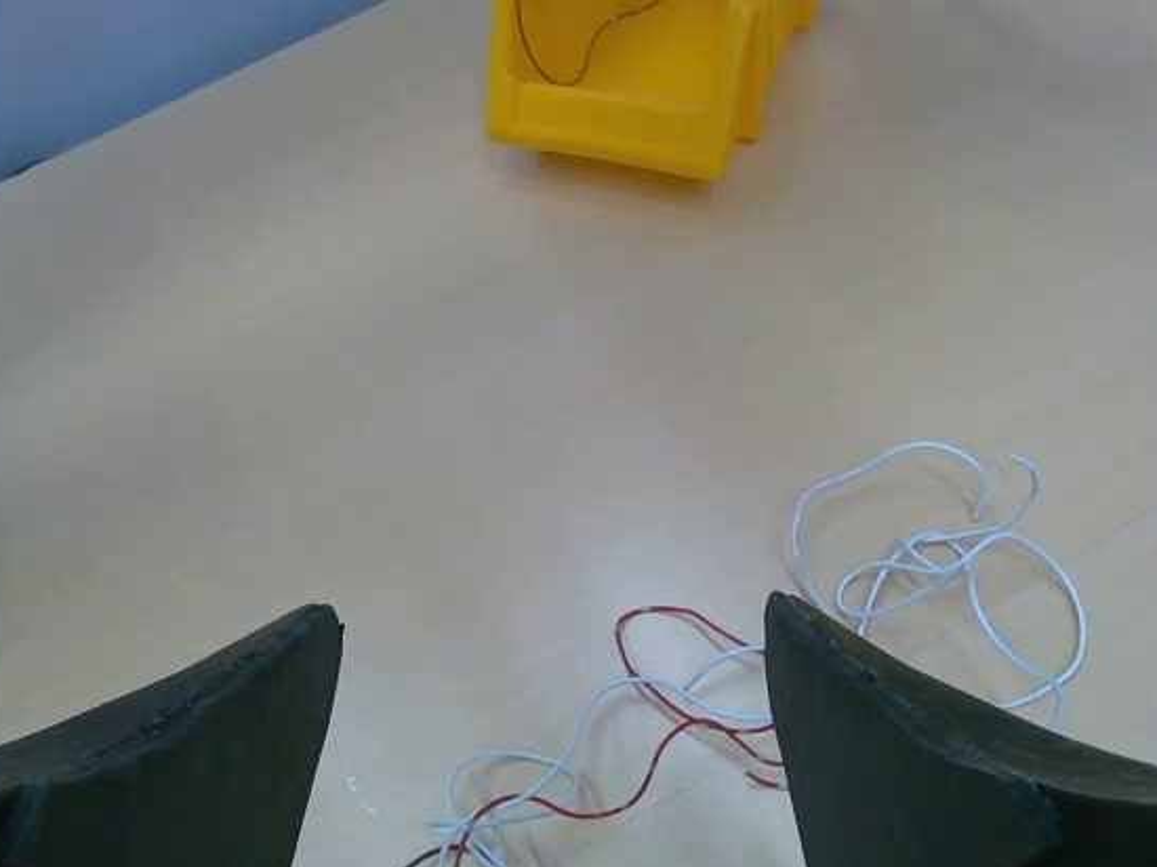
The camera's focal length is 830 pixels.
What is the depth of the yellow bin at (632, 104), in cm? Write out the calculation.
Physical size: about 12.6 cm
Opposite edges: (489, 89), (766, 89)
Size in the image = 766 - 489 = 277 px
Distance from the camera = focal length * physical size / size in the image = 830 * 12.6 / 277 = 37.8 cm
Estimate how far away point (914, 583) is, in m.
0.28
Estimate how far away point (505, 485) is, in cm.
33.0
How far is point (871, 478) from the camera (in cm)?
30.6
